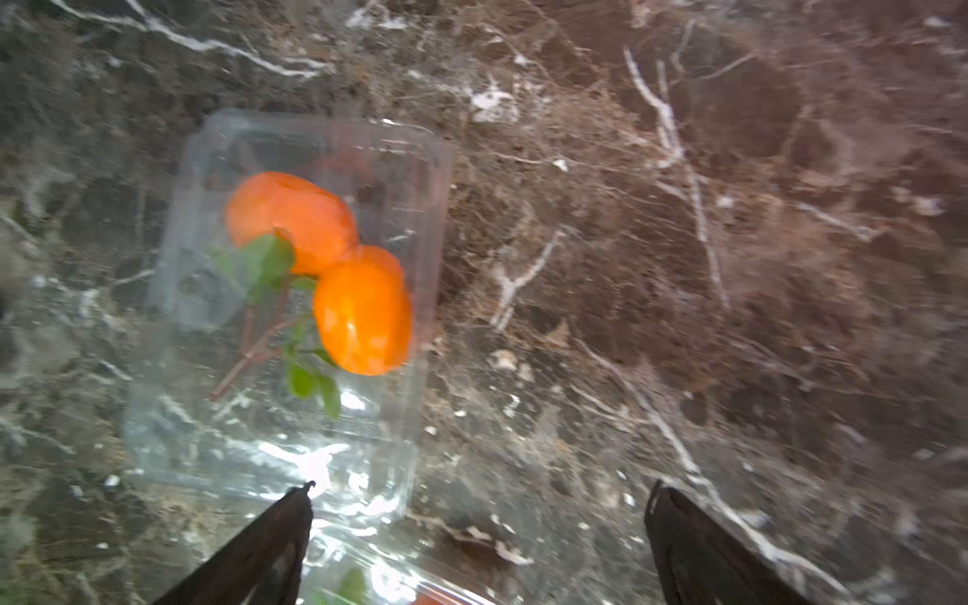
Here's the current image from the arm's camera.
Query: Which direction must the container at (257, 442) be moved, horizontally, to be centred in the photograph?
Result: right
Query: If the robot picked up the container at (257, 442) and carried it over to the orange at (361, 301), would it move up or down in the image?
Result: up
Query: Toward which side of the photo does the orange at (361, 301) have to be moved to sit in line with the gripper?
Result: right
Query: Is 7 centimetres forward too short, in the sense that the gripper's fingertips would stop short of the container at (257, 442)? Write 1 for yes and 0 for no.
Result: 1
